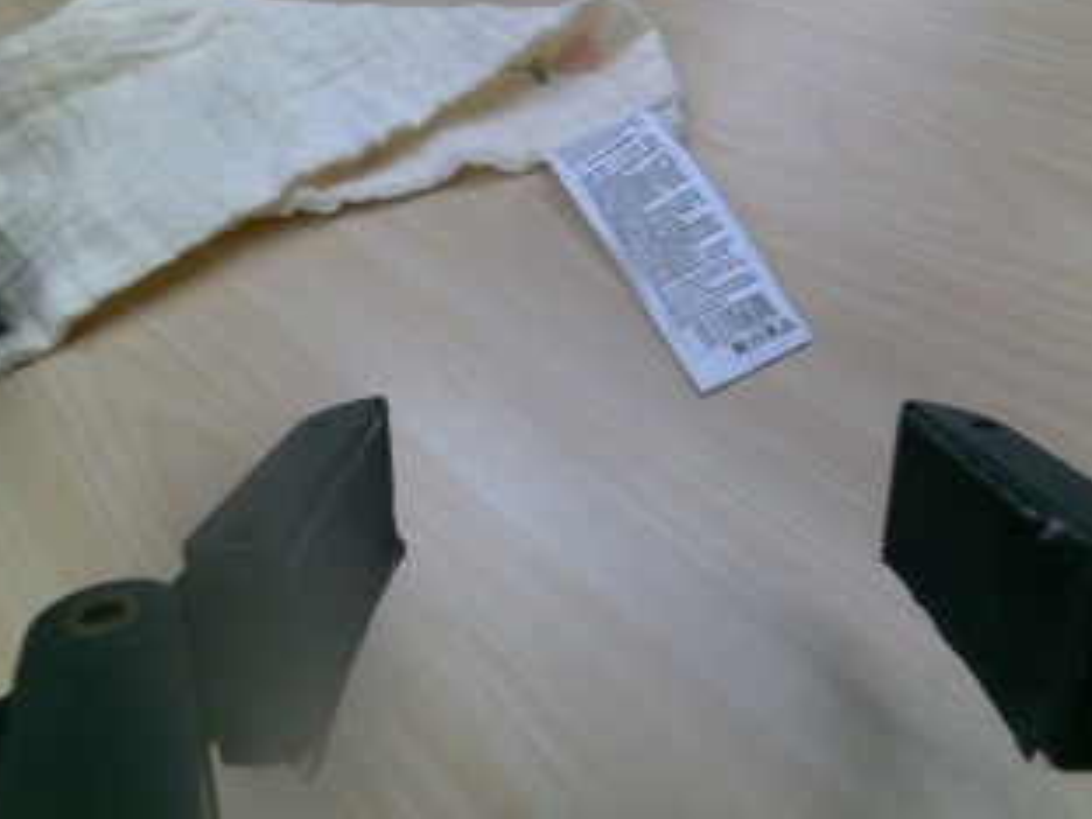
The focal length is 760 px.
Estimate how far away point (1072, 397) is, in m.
0.147
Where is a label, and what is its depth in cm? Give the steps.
Position in the image: (680, 243)
Endpoints: (632, 279), (732, 214)
Size in pixels = sqrt((732 - 632)^2 + (279 - 214)^2) = 119 px
Physical size ≈ 2.8 cm
Distance = focal length * physical size / size in pixels = 760 * 2.8 / 119 = 17.9 cm
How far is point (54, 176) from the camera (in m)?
0.244
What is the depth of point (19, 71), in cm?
26.7
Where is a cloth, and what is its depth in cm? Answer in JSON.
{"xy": [183, 99], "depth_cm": 26.2}
